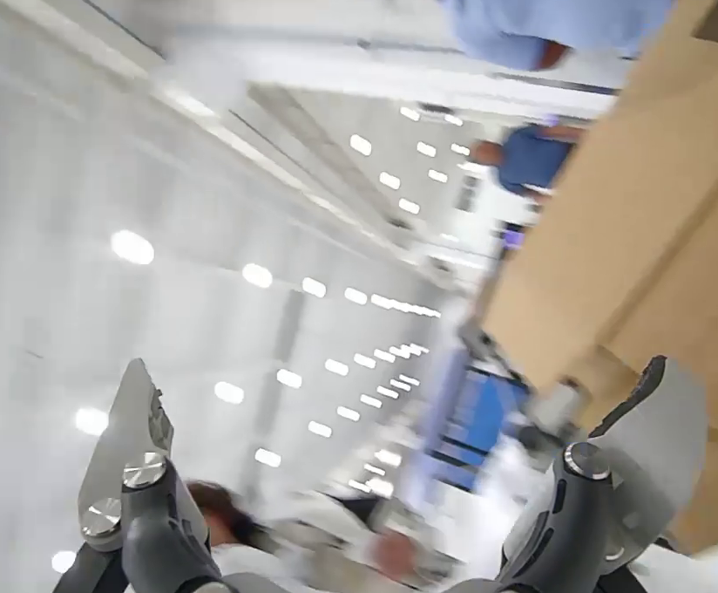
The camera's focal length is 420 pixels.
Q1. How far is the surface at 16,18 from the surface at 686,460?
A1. 4.03 meters

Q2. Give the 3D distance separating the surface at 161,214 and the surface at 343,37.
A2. 2.18 meters

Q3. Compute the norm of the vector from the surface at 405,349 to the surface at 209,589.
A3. 7.67 meters

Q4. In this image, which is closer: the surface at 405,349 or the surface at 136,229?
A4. the surface at 136,229

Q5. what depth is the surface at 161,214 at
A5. 3.91 meters

